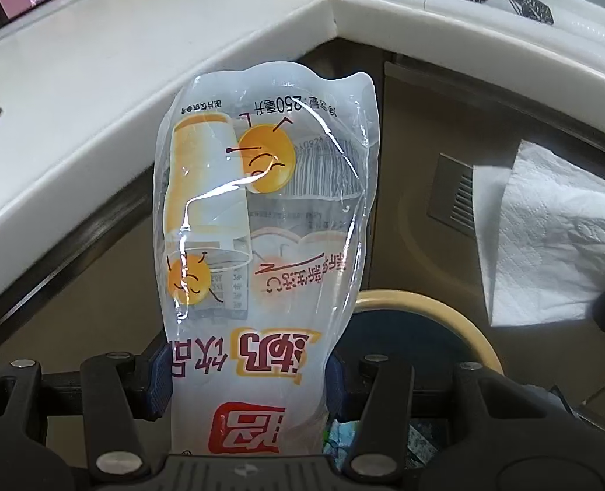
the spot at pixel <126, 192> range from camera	9.7 inches
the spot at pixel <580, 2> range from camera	11.2 inches
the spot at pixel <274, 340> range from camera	5.0 inches
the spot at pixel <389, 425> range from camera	2.9 inches
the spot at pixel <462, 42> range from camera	10.4 inches
